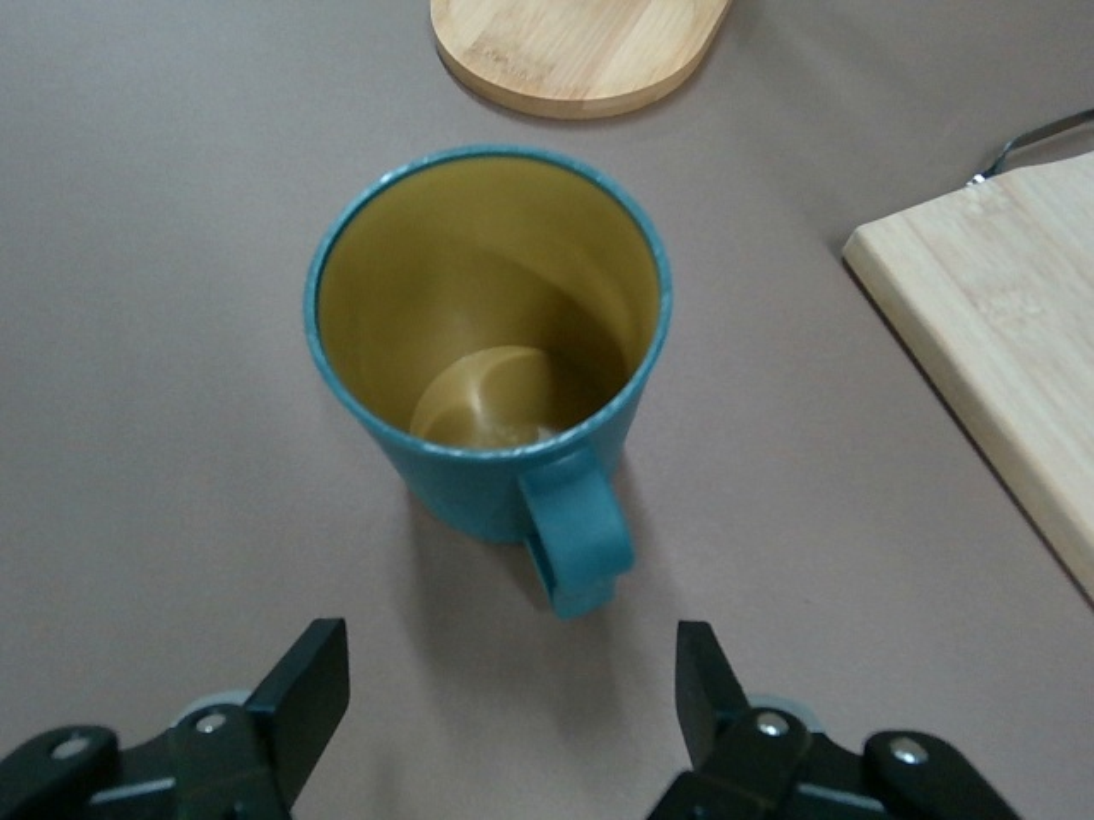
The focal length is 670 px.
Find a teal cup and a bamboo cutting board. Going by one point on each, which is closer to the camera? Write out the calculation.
Teal cup: at (488, 298), depth ≈ 21.9 cm
Bamboo cutting board: at (544, 58), depth ≈ 30.3 cm
Compare the depths: 21.9 < 30.3
Answer: teal cup
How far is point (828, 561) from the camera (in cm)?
22.0
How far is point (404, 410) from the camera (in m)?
0.226
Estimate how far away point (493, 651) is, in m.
0.208
